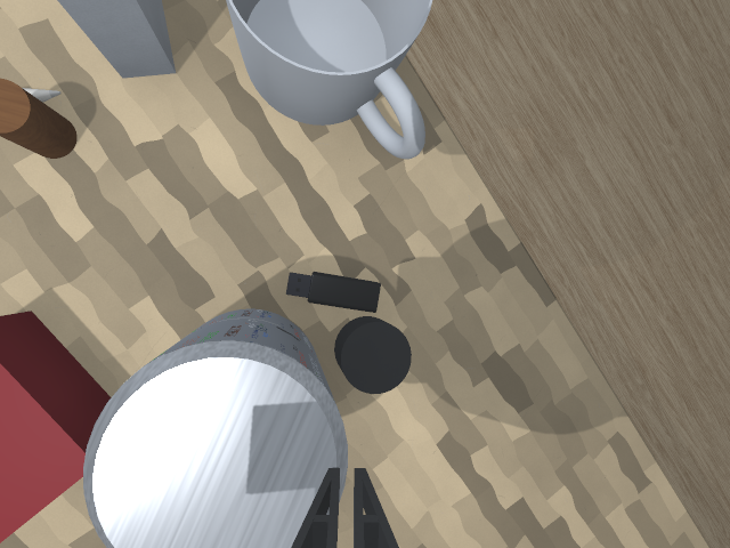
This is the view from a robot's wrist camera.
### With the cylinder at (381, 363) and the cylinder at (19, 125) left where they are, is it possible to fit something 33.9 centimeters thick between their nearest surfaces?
nope

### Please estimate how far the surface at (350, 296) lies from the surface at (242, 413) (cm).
11.6 centimeters

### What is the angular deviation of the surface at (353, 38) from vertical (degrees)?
90 degrees

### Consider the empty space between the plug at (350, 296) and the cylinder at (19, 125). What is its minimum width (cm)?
12.1 centimeters

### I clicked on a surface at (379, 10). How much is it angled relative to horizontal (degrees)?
86 degrees

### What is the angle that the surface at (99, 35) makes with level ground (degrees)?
90 degrees

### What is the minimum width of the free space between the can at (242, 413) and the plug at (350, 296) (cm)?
1.1 centimeters

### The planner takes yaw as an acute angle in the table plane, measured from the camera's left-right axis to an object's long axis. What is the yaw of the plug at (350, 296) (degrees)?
10 degrees

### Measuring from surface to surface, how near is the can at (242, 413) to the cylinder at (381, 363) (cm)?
1.0 centimeters

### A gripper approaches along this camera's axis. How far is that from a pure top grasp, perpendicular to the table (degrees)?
11 degrees

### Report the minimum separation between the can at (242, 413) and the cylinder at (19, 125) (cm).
10.6 centimeters

